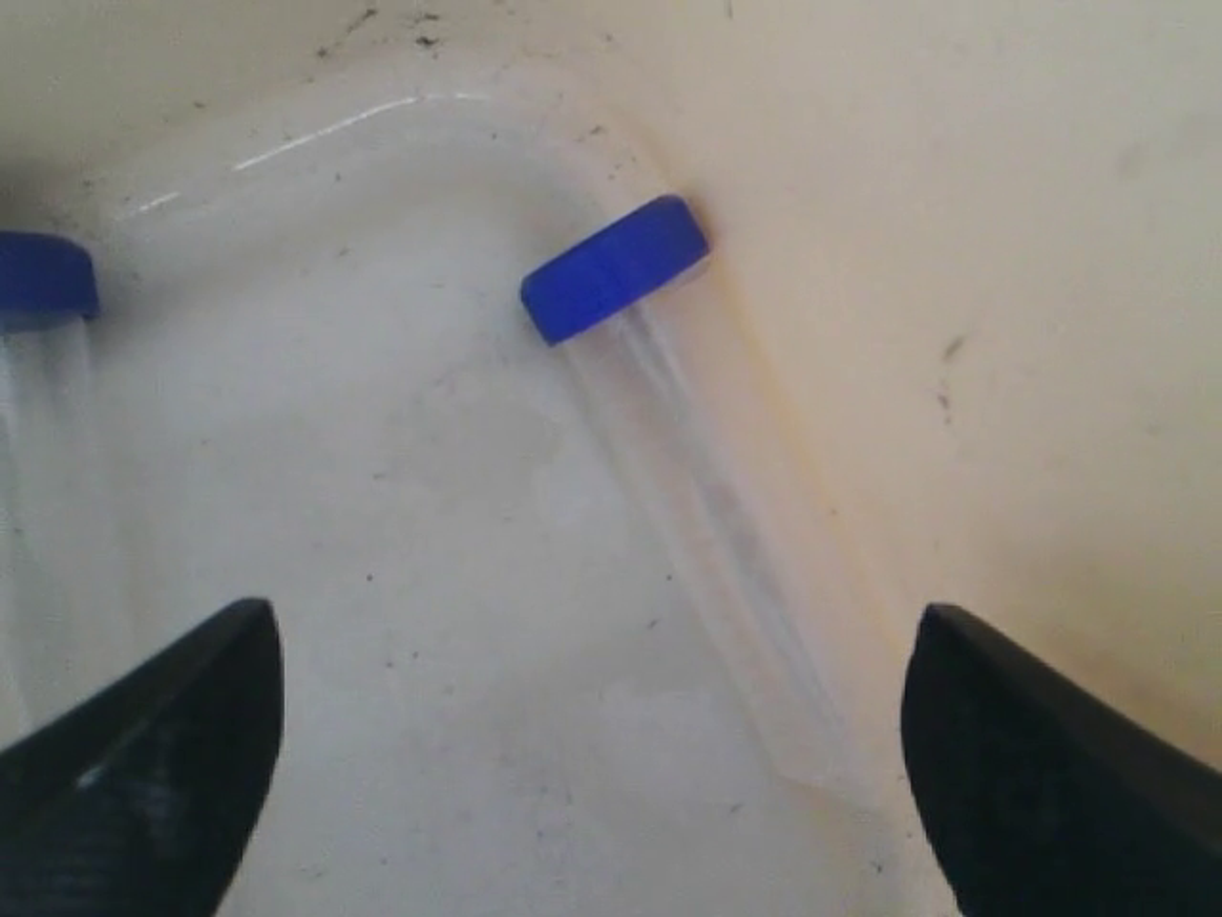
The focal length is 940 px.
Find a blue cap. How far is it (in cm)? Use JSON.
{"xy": [631, 258], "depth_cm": 15.4}
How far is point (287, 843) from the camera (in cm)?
18.0
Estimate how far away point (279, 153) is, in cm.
17.6
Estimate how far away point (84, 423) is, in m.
0.175
